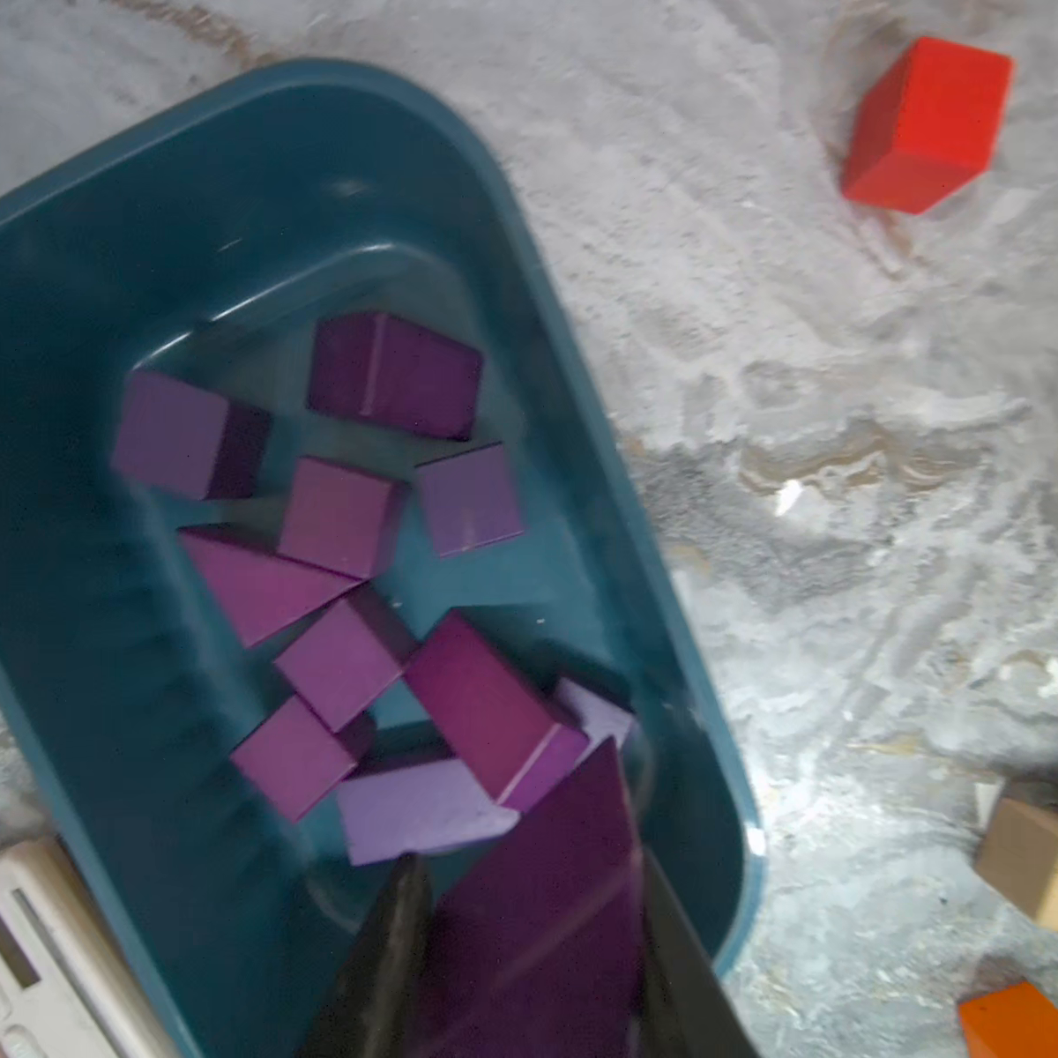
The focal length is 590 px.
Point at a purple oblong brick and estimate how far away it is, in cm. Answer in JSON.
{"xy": [513, 736], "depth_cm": 17.6}
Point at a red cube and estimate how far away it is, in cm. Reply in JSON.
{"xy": [930, 115], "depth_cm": 16.7}
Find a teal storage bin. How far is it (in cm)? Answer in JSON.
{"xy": [308, 196], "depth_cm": 17.3}
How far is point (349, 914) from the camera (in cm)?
21.6
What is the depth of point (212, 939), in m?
0.170
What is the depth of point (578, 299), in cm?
20.1
